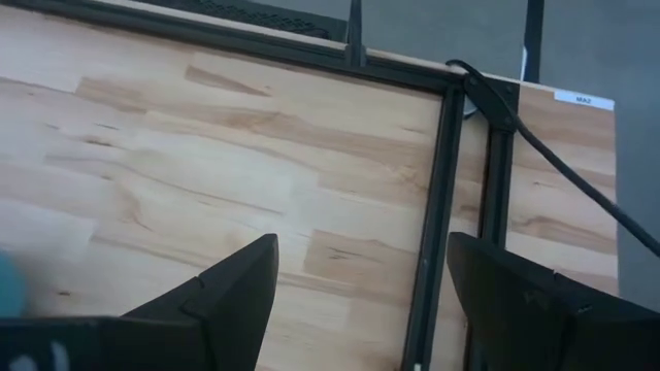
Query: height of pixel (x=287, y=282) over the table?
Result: 0 mm
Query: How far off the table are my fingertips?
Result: 222 mm
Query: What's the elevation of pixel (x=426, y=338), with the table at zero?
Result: 15 mm
